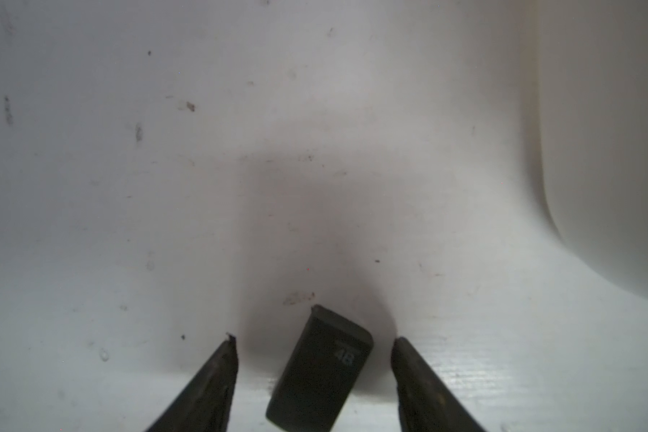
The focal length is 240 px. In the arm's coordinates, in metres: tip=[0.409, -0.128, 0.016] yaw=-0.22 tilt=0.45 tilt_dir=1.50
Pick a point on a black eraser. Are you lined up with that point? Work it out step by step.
Black eraser: pixel (317, 375)
Going straight down, the gripper lands at: (310, 349)
Error right in the image ≈ 0.003 m
Error up in the image ≈ -0.008 m
Image right, in the arm's axes = (cos(yaw), sin(yaw)) = (cos(-0.22), sin(-0.22)) = (0.976, -0.218)
Image up, in the arm's axes = (-sin(yaw), cos(yaw)) = (0.218, 0.976)
Move = error right × image right + error up × image up = 0.003 × (0.976, -0.218) + (-0.008) × (0.218, 0.976) = (0.001, -0.008) m
New position = tip + move = (0.409, -0.128) + (0.001, -0.008) = (0.410, -0.136) m
Distance to move = √(0.001² + (-0.008)²) = 0.008 m
Lined up (within 0.02 m)? 0.008 < 0.02, so yes
